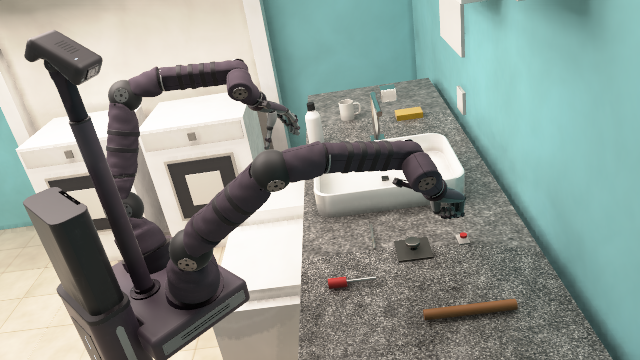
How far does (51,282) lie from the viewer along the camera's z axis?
328.2cm

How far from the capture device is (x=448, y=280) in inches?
54.36

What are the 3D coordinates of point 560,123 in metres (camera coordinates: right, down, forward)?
(0.583, -0.137, 1.266)

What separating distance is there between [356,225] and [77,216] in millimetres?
823

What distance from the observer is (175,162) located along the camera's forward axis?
3.054 m

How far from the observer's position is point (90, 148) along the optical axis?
1.309 meters

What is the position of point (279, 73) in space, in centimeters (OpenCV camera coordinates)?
(-26.9, -70.6, 346.2)

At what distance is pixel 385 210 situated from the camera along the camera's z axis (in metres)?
1.723

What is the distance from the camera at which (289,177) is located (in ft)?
3.917

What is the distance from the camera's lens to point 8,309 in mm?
3099

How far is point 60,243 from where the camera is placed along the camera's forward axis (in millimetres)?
1234

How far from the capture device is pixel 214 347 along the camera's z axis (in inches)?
101.11

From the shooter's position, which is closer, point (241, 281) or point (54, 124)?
point (241, 281)

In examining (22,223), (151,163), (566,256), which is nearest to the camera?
(566,256)

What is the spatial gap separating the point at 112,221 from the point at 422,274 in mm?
850

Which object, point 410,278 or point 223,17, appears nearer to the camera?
point 410,278

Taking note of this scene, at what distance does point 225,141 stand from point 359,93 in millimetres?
820

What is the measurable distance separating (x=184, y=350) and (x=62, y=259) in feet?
4.774

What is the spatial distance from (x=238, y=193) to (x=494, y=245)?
2.462ft

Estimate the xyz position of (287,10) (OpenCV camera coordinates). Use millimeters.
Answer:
(-204, -1063, 3274)

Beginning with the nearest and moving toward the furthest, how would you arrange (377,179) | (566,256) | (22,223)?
1. (566,256)
2. (377,179)
3. (22,223)

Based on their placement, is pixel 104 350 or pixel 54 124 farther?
pixel 54 124

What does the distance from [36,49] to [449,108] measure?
1.885 metres
